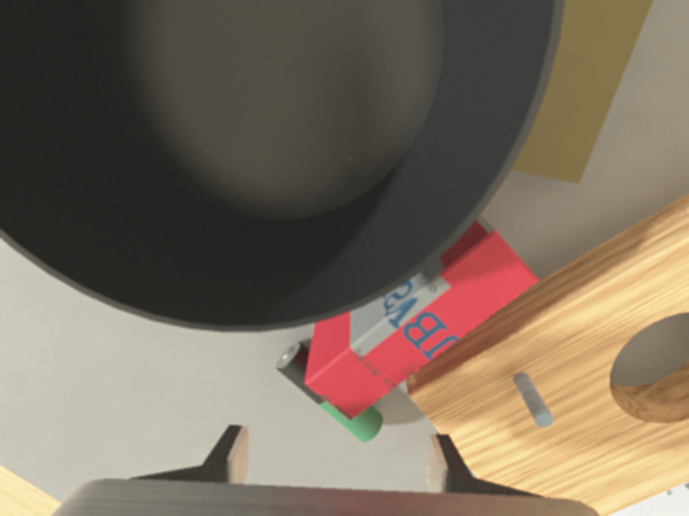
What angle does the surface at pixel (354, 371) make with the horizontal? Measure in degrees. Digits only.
0
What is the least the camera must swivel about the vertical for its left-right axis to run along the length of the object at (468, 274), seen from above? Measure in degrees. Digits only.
44
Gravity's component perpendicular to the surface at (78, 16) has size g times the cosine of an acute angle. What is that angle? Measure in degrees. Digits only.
72
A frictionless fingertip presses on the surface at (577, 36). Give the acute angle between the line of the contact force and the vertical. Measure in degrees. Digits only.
0
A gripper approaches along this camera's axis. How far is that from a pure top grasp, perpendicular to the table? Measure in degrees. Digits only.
22
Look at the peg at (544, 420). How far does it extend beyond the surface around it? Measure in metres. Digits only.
0.021
